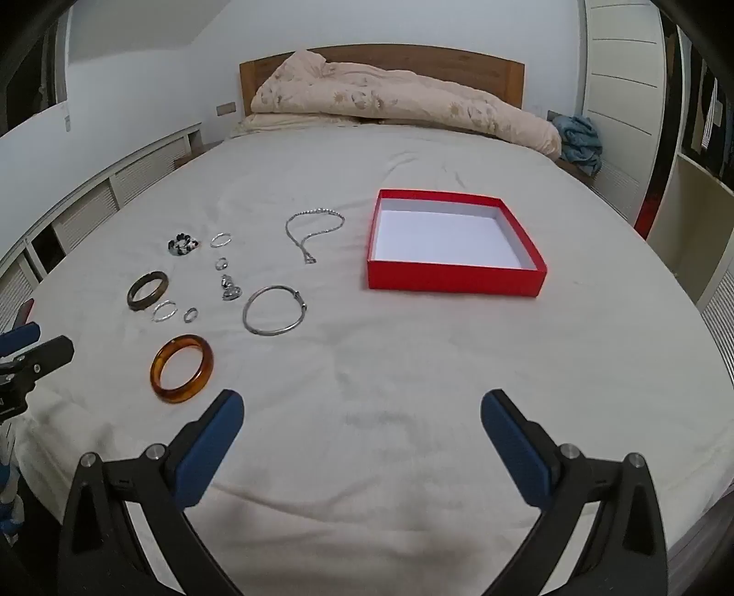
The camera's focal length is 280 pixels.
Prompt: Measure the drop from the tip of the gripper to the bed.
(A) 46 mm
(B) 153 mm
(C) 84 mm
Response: (C) 84 mm

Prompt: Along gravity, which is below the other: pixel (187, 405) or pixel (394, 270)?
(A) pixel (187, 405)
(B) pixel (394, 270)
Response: (A) pixel (187, 405)

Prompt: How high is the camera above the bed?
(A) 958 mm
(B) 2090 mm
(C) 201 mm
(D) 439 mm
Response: (C) 201 mm

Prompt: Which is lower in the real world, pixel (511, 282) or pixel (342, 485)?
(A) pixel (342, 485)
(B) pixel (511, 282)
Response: (A) pixel (342, 485)

